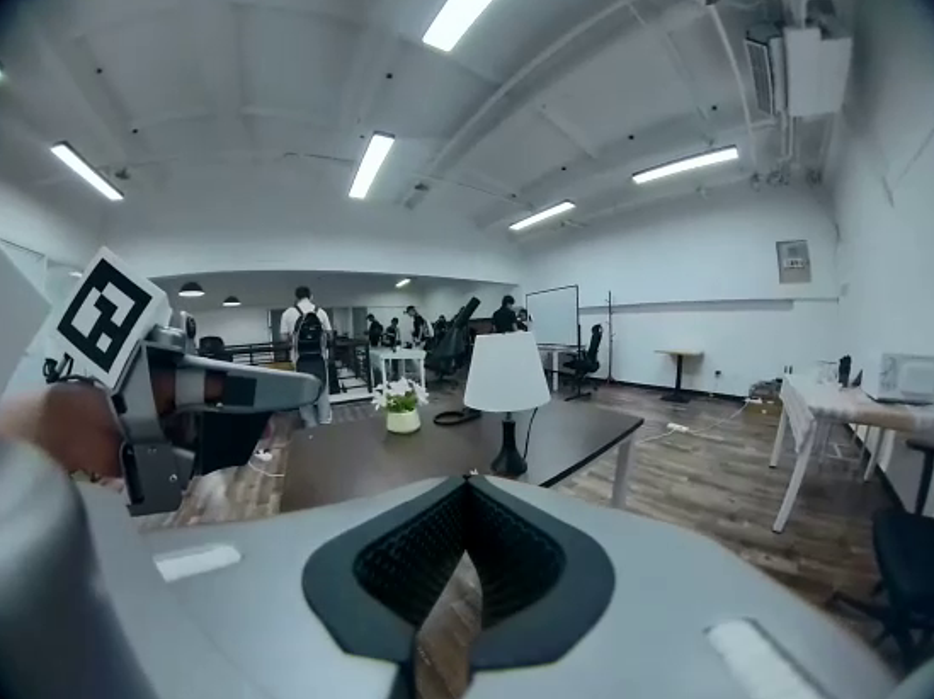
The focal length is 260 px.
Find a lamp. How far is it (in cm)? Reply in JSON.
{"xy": [507, 381], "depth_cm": 55.8}
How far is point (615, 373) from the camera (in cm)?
411.7
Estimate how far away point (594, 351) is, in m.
4.021
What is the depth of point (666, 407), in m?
2.877
